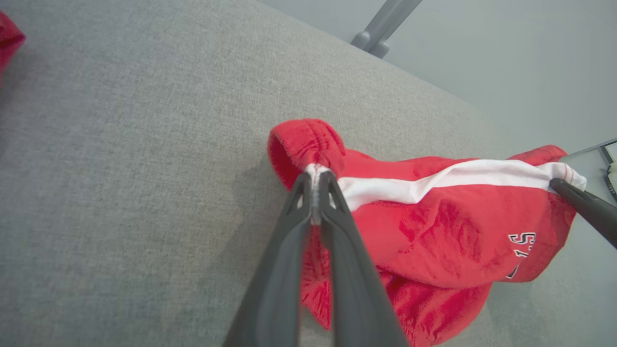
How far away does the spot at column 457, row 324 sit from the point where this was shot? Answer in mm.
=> 173 millimetres.
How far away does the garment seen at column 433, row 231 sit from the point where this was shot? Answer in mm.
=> 172 millimetres.
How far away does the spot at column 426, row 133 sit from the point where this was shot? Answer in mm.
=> 303 millimetres.
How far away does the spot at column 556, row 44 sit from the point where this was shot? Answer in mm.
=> 618 millimetres.
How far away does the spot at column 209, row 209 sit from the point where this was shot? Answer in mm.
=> 151 millimetres.
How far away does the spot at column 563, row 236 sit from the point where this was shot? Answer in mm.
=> 211 millimetres.
